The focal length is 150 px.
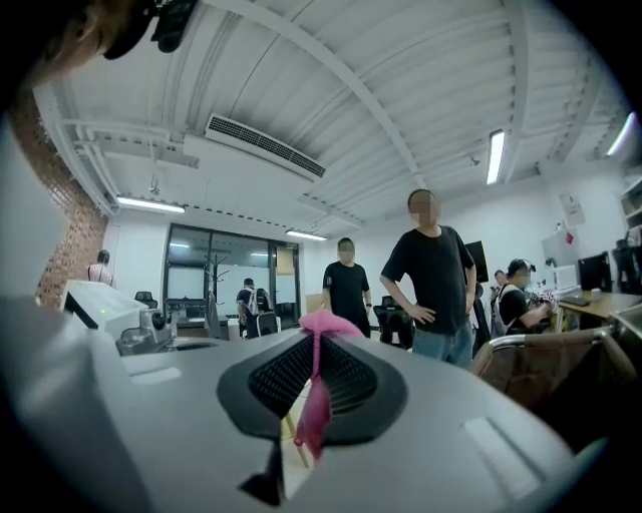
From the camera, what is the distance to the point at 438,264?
72.3cm

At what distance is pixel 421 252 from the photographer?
31.03 inches

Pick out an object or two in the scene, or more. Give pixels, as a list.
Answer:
- long air vent [263,145]

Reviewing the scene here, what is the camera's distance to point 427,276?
749mm
